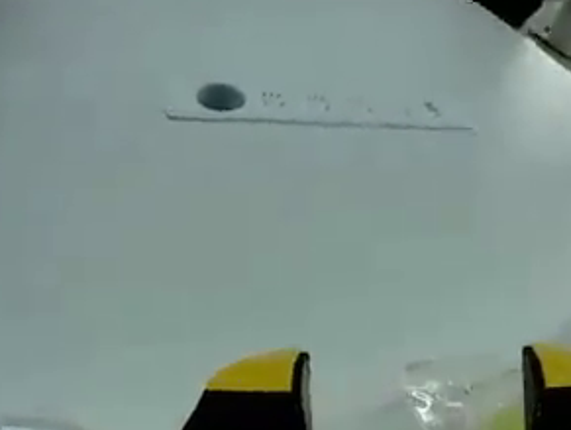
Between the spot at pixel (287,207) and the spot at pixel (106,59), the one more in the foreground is the spot at pixel (287,207).
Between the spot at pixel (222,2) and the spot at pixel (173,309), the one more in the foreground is the spot at pixel (173,309).
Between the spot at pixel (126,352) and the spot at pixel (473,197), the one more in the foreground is the spot at pixel (126,352).
